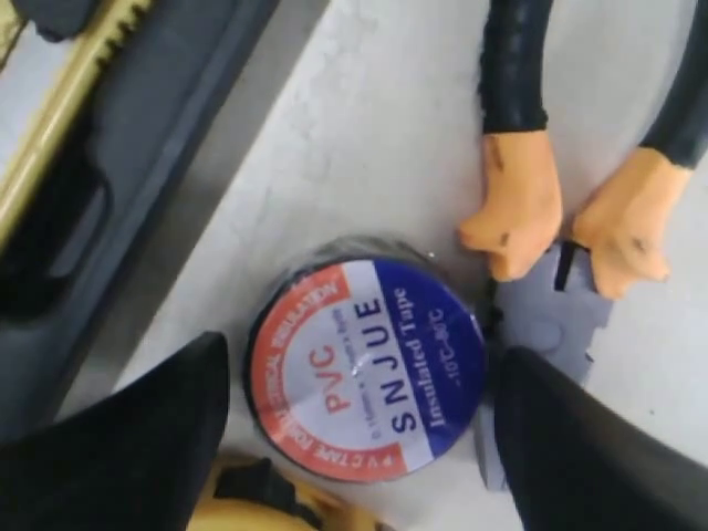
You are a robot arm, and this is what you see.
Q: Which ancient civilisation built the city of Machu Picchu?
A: The Inca civilisation
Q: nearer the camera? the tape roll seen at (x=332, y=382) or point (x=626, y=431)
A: point (x=626, y=431)
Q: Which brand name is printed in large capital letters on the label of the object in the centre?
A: SNJUE
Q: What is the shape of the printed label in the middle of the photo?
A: The label is circular.
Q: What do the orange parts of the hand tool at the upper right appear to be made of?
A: Plastic or rubber
